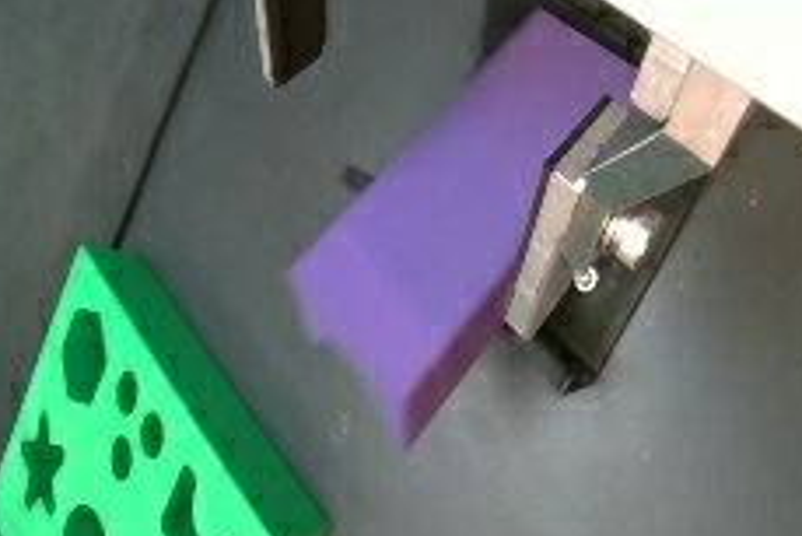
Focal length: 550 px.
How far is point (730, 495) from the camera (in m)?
0.23
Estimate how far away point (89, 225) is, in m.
0.43
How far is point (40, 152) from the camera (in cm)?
41.0
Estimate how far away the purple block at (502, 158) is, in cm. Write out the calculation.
Real span ≈ 15.0 cm
Endpoints: (349, 358), (593, 42)
Apparent span = √((593 − 349)² + (358 − 42)²) = 399 px
Depth = focal length × real span / apparent span = 550 × 15.0 / 399 = 20.7 cm
